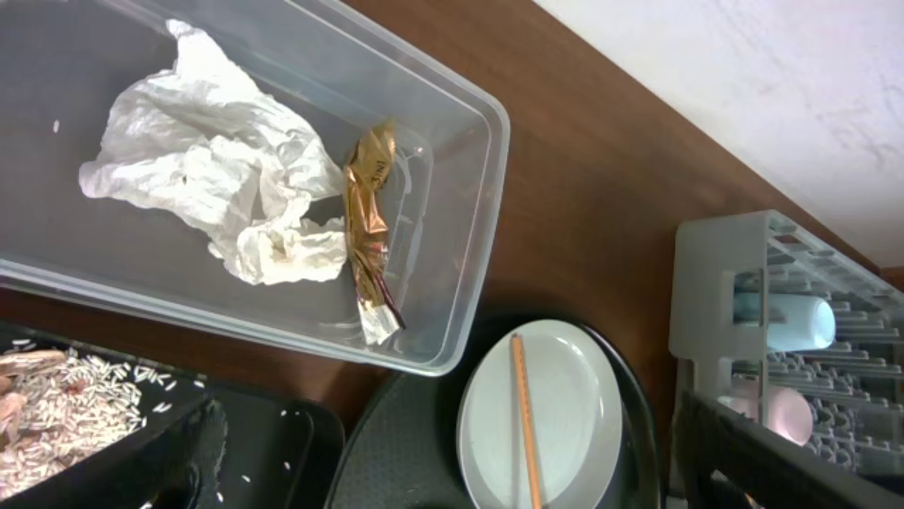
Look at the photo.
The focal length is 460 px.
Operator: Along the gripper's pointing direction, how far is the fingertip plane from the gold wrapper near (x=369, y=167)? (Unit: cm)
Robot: It's 25.2 cm.
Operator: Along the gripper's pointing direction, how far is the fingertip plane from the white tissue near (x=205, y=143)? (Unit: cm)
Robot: It's 19.4 cm.
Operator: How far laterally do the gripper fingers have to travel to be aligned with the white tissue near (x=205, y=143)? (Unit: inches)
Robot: It comes to 5.6 in left.
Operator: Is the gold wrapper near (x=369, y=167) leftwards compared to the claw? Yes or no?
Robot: yes
